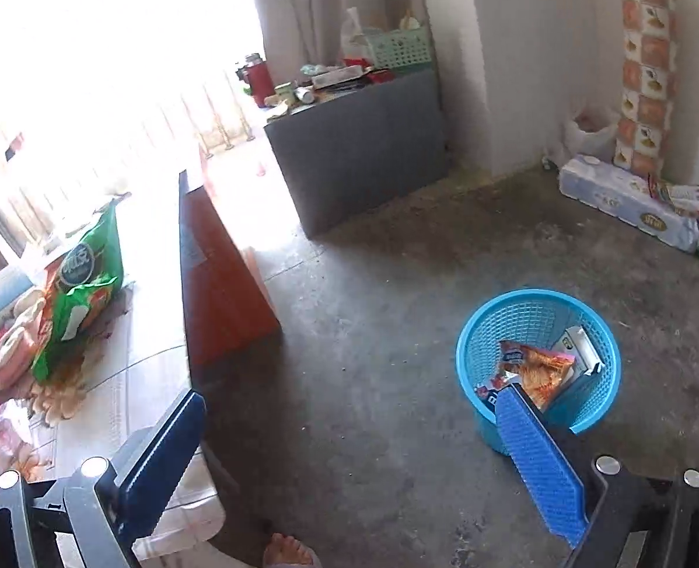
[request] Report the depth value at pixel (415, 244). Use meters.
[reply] 1.017 meters, roughly.
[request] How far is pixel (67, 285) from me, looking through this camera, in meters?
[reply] I'd say 0.347 meters.
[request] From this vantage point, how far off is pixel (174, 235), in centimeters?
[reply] Approximately 39.6 centimeters.
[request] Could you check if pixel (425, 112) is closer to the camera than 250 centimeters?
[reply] Yes
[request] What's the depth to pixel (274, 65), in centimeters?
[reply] 104.1 centimeters or so.
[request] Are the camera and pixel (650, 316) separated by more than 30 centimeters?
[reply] Yes
